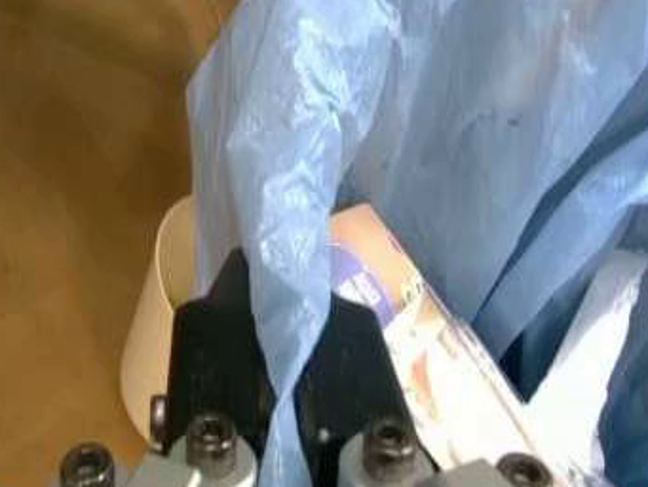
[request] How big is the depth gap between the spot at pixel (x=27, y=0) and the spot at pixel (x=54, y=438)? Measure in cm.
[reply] 36.3
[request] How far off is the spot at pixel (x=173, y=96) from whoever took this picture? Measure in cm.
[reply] 128.0
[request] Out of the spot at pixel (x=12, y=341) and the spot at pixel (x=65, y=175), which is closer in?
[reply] spot at pixel (x=12, y=341)
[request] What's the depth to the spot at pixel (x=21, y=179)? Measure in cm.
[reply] 98.2
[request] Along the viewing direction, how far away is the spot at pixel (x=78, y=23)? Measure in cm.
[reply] 123.1
